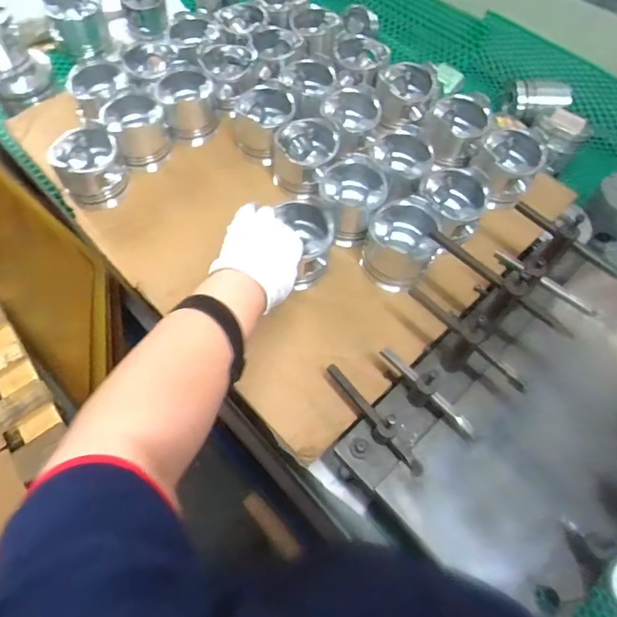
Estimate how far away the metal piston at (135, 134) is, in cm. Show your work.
Opposite edges: (120, 95), (159, 162)
Real size ≈ 12.0 cm
Apparent size = √((159 - 120)² + (162 - 95)²) = 78 px
Focal length ≈ 470 px
Distance = focal length · real size / apparent size = 470 · 12.0 / 78 = 72.3 cm
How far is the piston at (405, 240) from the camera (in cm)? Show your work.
Opposite edges: (399, 199), (399, 291)
Real size ≈ 12.2 cm
Apparent size = 291 - 199 = 92 px
Distance = focal length · real size / apparent size = 470 · 12.2 / 92 = 62.3 cm
